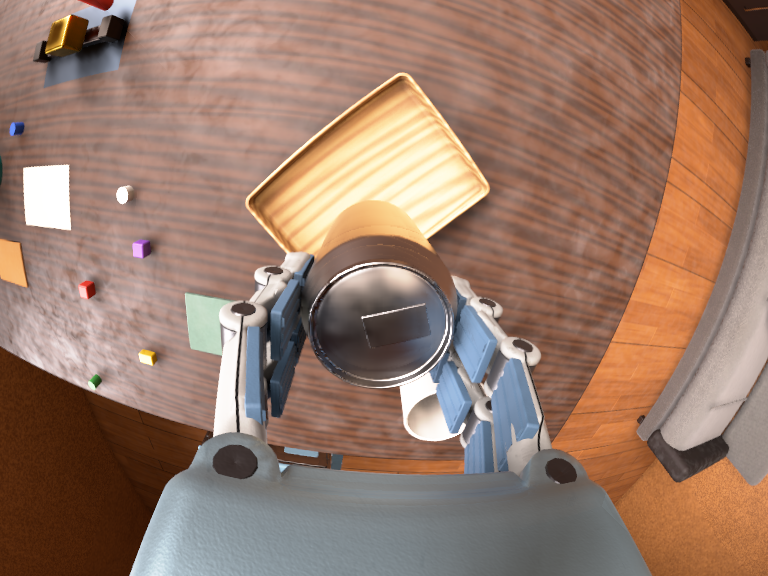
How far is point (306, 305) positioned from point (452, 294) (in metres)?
0.057

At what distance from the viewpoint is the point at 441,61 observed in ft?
0.949

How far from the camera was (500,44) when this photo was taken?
28.0 cm

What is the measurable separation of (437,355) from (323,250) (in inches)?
2.50

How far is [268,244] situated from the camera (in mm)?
360

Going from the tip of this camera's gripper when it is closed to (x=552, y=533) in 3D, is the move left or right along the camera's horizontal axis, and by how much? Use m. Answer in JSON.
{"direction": "right", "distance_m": 0.032}

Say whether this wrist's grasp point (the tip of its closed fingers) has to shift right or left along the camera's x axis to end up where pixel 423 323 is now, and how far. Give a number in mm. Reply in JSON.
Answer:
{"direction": "right", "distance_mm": 20}

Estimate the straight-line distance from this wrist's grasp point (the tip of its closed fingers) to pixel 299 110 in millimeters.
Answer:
274

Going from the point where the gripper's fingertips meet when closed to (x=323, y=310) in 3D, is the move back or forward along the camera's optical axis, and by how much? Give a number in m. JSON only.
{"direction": "back", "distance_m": 0.032}

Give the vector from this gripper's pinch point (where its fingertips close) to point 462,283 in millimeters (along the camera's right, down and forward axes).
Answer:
(42, -19, 2)

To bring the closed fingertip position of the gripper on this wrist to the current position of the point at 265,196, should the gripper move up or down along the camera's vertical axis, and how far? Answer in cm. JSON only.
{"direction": "up", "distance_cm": 11.9}

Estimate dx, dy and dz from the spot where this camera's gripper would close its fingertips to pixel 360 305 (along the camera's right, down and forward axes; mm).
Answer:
(-4, -11, -32)

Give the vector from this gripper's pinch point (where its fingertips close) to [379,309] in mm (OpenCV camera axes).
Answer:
(3, -9, -31)

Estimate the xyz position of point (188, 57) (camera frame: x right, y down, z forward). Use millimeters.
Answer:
(-230, -271, 261)

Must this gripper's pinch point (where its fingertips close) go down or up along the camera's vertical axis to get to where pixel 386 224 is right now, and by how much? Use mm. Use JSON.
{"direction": "up", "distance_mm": 45}

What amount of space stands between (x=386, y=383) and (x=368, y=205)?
10.8 cm

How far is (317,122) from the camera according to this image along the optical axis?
310 mm

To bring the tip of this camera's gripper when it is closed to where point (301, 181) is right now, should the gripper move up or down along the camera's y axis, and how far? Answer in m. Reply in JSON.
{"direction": "up", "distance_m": 0.133}

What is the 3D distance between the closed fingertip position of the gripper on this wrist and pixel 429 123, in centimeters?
26.1

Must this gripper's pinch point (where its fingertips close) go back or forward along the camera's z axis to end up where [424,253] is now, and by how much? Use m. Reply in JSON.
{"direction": "back", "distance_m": 0.028}
